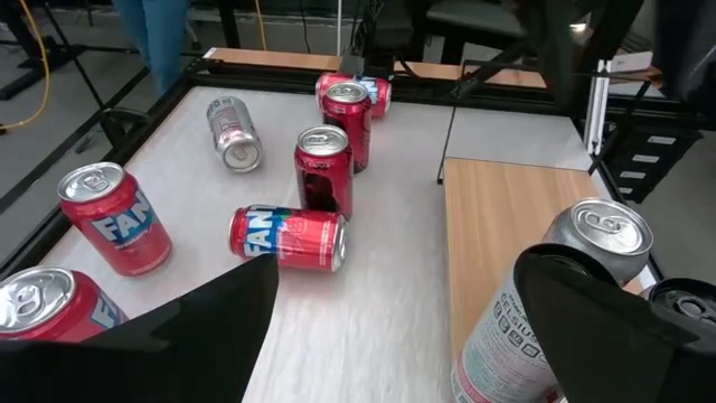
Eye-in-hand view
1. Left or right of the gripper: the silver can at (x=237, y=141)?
Left.
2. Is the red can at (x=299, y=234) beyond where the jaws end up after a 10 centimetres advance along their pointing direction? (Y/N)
Y.
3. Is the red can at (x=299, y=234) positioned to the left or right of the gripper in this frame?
Left.
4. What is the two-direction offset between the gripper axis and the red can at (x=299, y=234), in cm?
Left 7.6 centimetres, down 10.3 centimetres.
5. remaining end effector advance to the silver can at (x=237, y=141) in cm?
39.3 centimetres.
